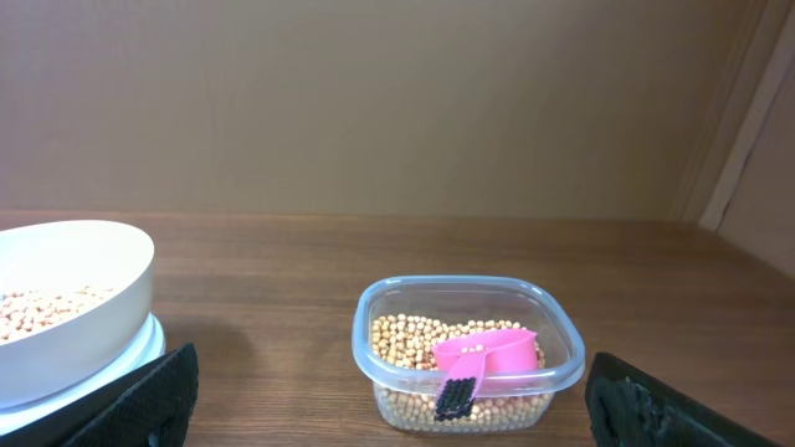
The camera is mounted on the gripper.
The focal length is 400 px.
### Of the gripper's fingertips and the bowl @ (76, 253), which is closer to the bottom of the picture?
The gripper's fingertips are nearer the bottom of the picture than the bowl @ (76, 253).

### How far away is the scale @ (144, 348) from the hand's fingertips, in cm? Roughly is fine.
Something like 30cm.

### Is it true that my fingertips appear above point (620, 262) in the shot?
No.

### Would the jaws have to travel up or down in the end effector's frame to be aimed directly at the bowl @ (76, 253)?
Move down.

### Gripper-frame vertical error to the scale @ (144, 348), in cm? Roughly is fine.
Shift 15cm down.

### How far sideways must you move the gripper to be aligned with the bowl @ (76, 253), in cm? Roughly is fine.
Something like 28cm left.

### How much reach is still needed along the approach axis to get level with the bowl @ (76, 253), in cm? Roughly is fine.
Roughly 23cm ahead of the tips.

